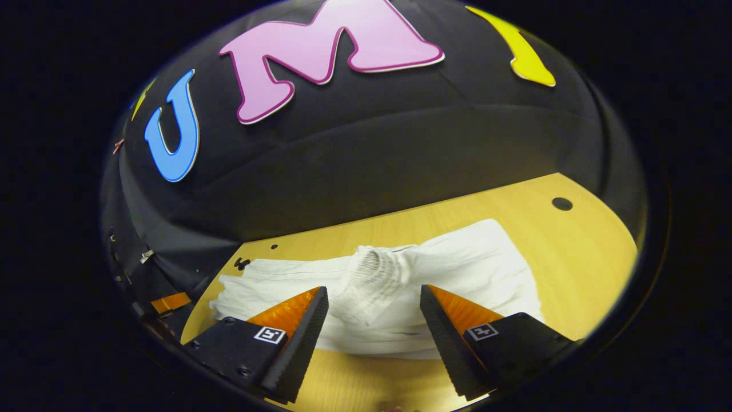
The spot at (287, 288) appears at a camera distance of thirty-two centimetres.
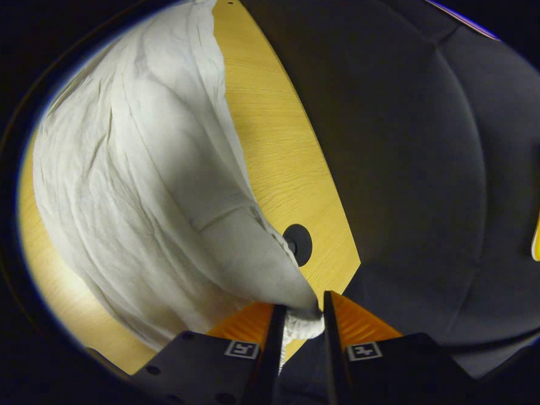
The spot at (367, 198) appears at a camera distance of twenty-eight centimetres.
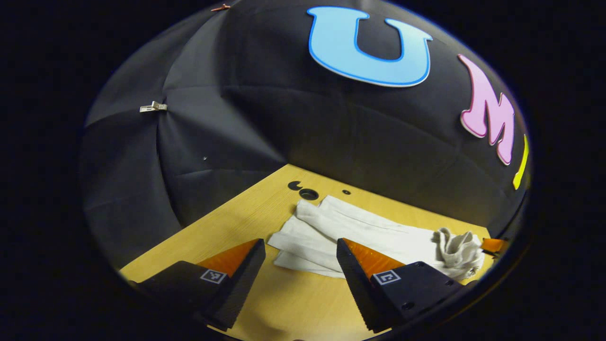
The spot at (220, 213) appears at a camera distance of twenty-seven centimetres.
